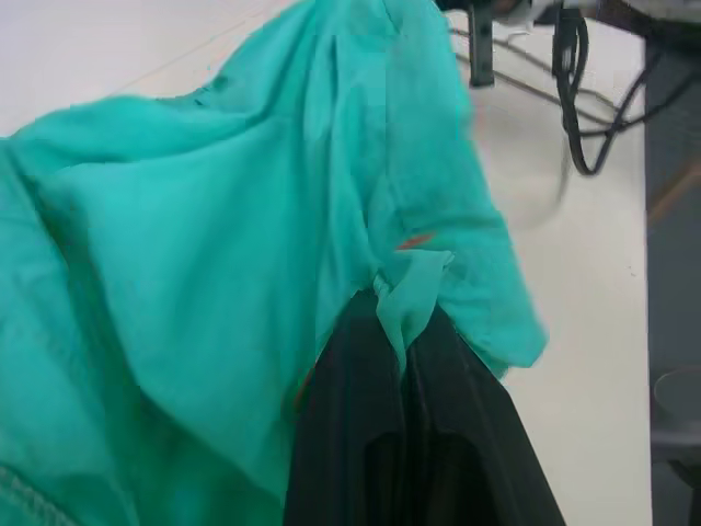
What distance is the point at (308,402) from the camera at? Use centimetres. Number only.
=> 6.2
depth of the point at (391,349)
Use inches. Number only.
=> 2.7
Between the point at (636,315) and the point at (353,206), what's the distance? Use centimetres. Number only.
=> 25.0
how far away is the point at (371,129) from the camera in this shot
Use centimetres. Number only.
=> 11.3
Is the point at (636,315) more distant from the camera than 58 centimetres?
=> No
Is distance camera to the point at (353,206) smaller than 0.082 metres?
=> No
